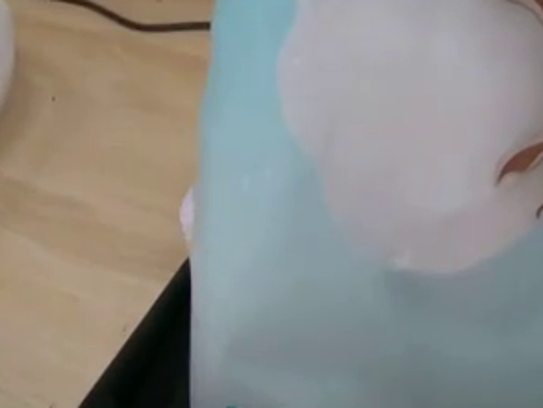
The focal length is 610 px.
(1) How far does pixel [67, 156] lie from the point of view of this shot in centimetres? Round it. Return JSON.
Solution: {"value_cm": 43}
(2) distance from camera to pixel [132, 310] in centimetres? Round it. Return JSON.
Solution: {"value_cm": 33}
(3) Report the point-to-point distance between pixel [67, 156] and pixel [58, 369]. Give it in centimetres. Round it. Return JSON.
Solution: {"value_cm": 16}
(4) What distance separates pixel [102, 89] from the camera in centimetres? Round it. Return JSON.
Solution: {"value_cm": 47}
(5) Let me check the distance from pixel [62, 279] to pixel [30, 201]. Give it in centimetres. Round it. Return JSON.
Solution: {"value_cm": 7}
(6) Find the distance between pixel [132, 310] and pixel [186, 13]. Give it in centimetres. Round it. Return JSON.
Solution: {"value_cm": 29}
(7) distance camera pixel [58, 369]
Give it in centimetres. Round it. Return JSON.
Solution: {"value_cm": 32}
